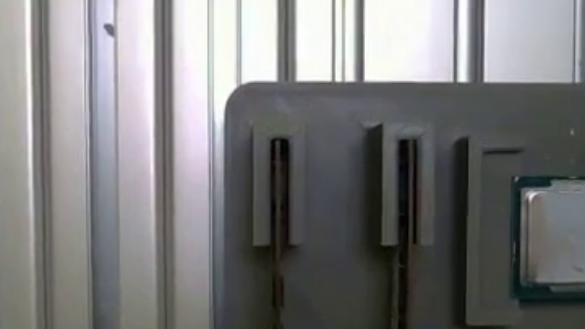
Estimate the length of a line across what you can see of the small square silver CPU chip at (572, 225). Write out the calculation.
Physical size ~ 3.5 cm
Edges: (572, 179), (572, 295)
Size in the image = 295 - 179 = 116 px
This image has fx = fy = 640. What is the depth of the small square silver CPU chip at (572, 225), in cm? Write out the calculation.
Distance from the camera = focal length * physical size / size in the image = 640 * 3.5 / 116 = 19.3 cm
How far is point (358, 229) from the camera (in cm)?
19.9
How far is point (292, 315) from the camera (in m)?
0.201
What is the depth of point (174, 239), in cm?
20.7
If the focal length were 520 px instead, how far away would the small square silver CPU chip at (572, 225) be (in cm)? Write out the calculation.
Distance from the camera = focal length * physical size / size in the image = 520 * 3.5 / 116 = 15.7 cm
